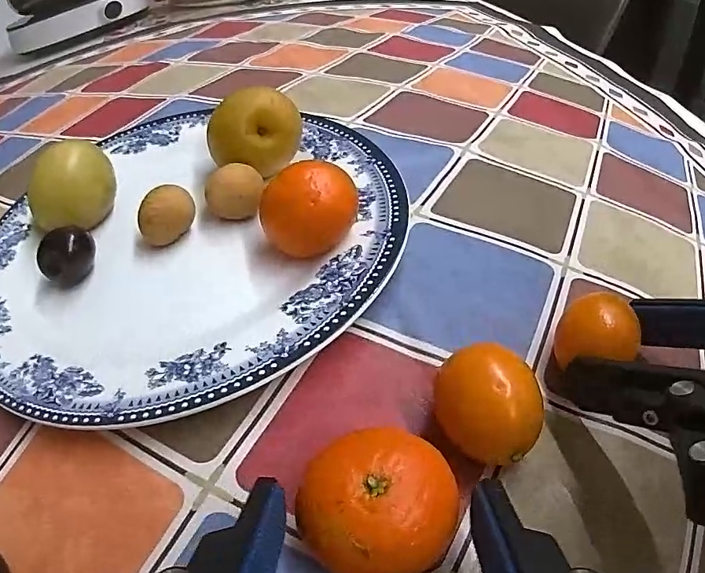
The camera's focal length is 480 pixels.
- Please tell me the depth of the spot at pixel (632, 350) as seen from the camera. Give it in m.
= 0.15
- 0.1 metres: is the tablecloth at (478, 274) farther than that from the camera? (yes/no)
= Yes
- Looking at this photo, what's the depth of the spot at pixel (317, 528)? Give it in m.
= 0.10
